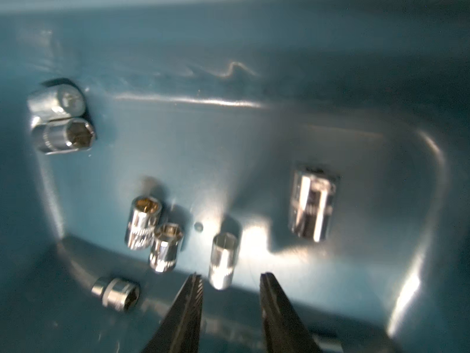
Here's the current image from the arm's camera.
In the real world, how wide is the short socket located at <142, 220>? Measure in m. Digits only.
0.014
